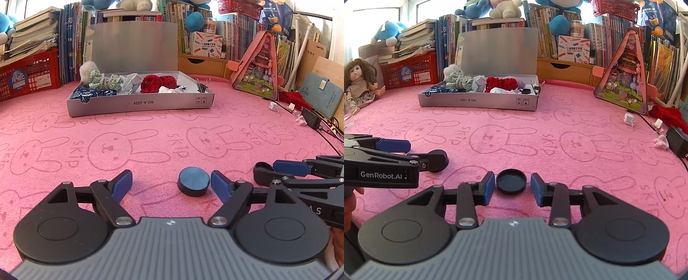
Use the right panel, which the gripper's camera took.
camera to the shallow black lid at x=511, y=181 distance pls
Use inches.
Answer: ~6.0 inches
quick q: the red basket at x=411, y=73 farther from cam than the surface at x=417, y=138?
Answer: yes
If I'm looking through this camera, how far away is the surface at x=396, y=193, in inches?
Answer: ~5.6 inches
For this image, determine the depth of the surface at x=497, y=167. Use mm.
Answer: ~193 millimeters
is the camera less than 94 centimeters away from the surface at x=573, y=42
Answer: yes
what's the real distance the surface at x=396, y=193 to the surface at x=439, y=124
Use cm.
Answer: ~16.8 centimeters
